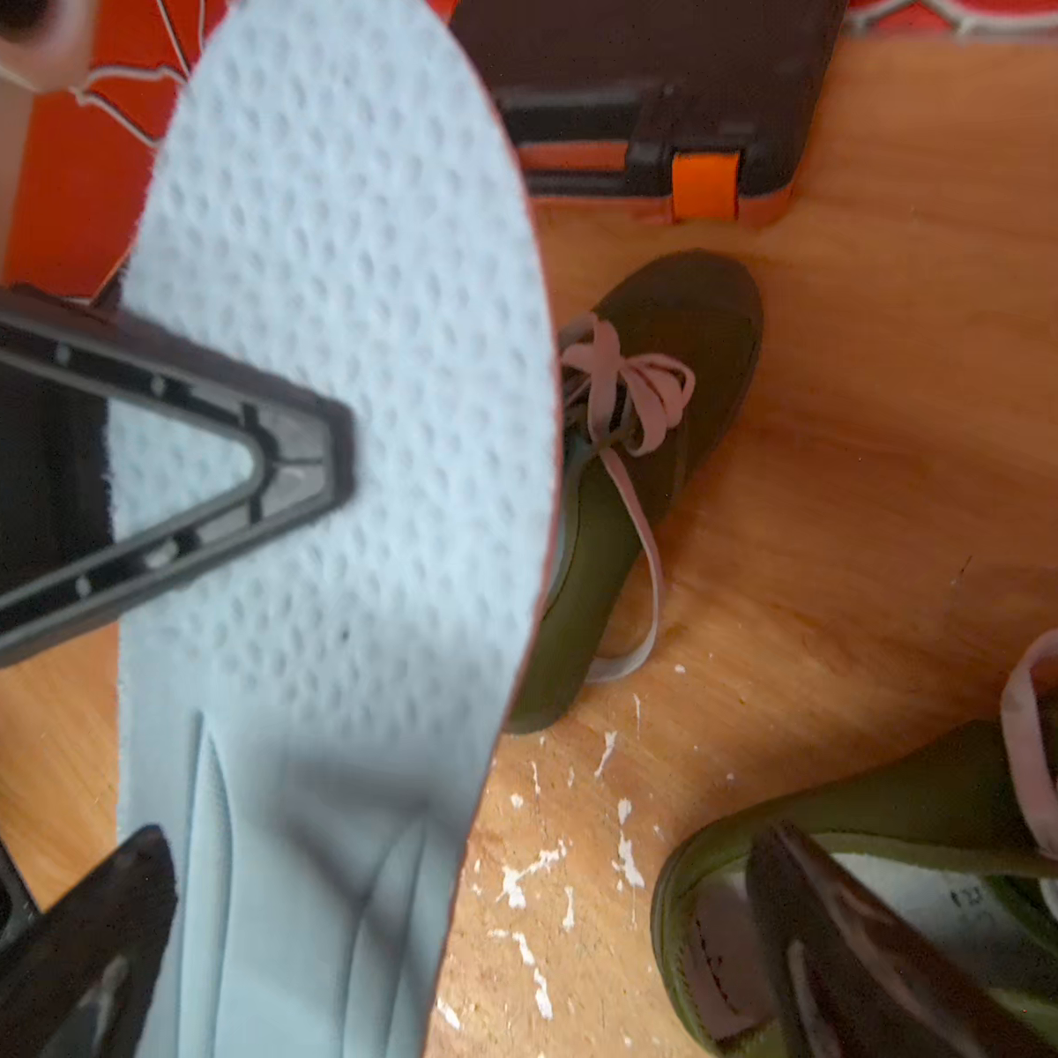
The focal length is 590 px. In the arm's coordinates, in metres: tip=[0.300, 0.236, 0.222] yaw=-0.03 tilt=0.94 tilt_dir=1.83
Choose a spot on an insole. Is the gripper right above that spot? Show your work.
Insole: pixel (334, 251)
Where the gripper would land: (473, 853)
Offset right in the image ≈ -0.007 m
Offset up in the image ≈ 0.082 m
Image right, in the arm's axes = (cos(yaw), sin(yaw)) = (cos(-0.03), sin(-0.03)) = (1.000, -0.030)
Image up, in the arm's axes = (-sin(yaw), cos(yaw)) = (0.030, 1.000)
Move = offset right · image right + offset up · image up = -0.007 · (1.000, -0.030) + 0.082 · (0.030, 1.000) = (-0.005, 0.082) m
Target = tip + move = (0.300, 0.236) + (-0.005, 0.082) = (0.295, 0.318) m
Length of the move = √((-0.005)² + 0.082²) = 0.082 m
Lined up (within 0.02 m)? 0.082 ≥ 0.02, so no
